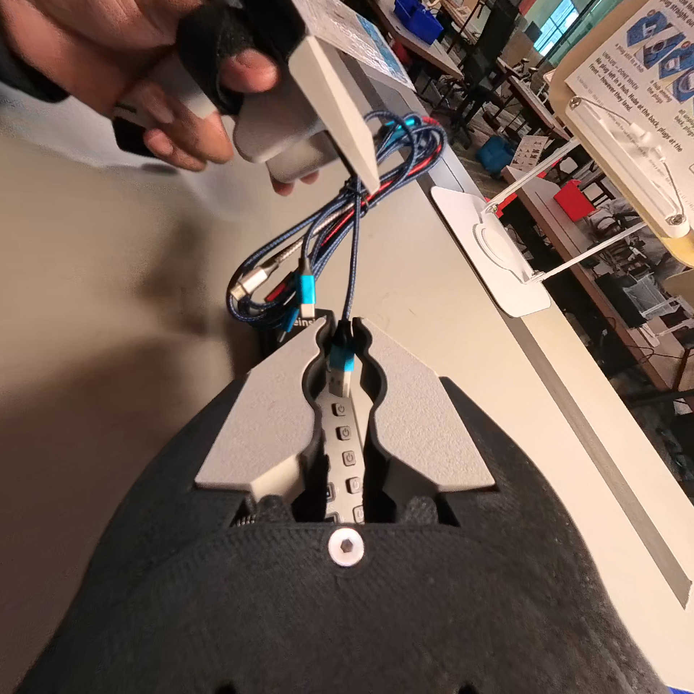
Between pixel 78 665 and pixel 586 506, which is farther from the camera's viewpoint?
pixel 586 506

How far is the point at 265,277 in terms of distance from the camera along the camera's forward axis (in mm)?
139

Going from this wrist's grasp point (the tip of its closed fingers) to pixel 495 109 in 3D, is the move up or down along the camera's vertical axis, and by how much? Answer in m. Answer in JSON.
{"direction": "up", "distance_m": 3.966}

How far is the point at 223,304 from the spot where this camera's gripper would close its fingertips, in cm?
8.8

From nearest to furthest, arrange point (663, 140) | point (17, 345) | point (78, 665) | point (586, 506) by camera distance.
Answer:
point (78, 665), point (17, 345), point (586, 506), point (663, 140)

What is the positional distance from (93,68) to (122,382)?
0.165 meters

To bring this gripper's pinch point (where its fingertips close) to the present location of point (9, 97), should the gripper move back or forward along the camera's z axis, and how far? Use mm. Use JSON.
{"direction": "forward", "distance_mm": 24}

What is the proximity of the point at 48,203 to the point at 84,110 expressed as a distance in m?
0.091

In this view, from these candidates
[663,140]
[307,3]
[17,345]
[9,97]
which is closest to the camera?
[17,345]

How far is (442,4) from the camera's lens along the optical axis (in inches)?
136.23

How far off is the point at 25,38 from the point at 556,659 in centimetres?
28.1

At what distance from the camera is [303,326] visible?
0.163 m

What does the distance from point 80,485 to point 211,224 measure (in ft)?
0.568

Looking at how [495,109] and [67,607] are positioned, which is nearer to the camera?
[67,607]

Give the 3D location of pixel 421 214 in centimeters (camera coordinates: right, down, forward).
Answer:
(9.8, -17.4, 38.3)

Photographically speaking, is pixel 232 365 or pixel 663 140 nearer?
pixel 232 365

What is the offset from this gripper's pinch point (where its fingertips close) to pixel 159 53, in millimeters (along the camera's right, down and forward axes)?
(-98, -142, 1)

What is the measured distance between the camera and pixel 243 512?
61mm

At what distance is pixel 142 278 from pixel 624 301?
5.524 feet

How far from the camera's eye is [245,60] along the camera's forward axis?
0.417ft

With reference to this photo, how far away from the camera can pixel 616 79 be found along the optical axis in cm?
34.7

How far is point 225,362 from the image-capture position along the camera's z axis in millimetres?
174

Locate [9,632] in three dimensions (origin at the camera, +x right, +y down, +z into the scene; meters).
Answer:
(-0.114, 0.096, 0.098)

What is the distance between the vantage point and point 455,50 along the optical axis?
368.5cm

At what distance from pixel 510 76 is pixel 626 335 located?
3.535m

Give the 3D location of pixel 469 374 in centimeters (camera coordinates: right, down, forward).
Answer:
(12.1, 2.7, 28.6)

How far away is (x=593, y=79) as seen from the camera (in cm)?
36.2
